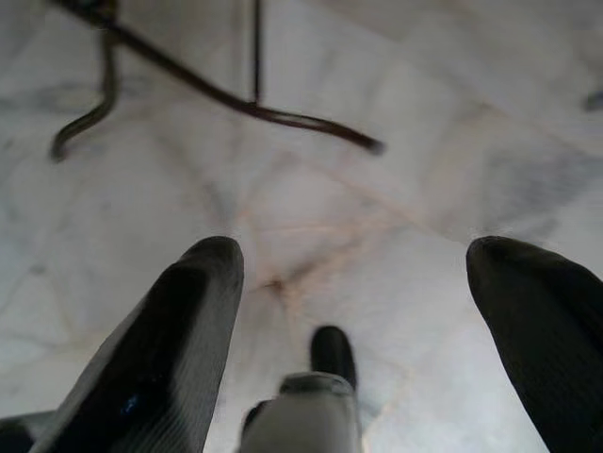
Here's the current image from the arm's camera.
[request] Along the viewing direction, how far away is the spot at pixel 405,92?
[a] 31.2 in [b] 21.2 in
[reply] [a] 31.2 in
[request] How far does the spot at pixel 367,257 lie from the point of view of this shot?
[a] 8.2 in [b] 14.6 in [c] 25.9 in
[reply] [c] 25.9 in
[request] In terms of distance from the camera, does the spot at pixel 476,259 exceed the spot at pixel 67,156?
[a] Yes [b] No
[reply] [b] No
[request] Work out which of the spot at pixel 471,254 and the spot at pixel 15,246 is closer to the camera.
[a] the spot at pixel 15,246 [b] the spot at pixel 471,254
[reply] [b] the spot at pixel 471,254
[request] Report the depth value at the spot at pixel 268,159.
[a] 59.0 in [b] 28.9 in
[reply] [b] 28.9 in
